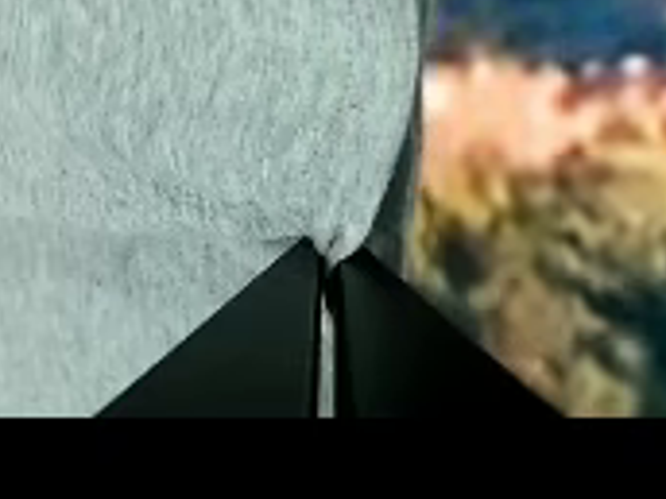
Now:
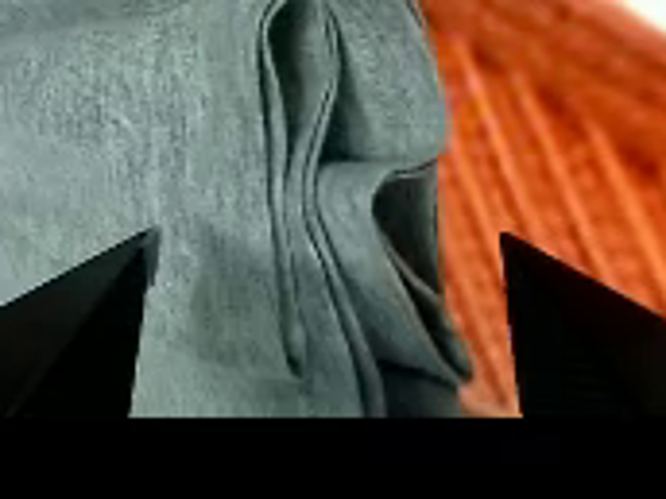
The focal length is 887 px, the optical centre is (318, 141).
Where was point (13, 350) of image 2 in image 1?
on the gripper
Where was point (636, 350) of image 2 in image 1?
on the gripper
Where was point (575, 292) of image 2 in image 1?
on the gripper
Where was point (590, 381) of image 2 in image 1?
on the gripper
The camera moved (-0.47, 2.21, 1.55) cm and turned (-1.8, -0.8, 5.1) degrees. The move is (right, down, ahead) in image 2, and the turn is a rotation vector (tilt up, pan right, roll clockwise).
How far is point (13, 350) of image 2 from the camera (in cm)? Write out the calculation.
Match in image 1: it moves with the camera, so can't triangulate
Estimated depth ≈ 13.7 cm
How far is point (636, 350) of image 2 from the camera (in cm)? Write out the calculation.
Match in image 1: it moves with the camera, so can't triangulate
Estimated depth ≈ 14.1 cm
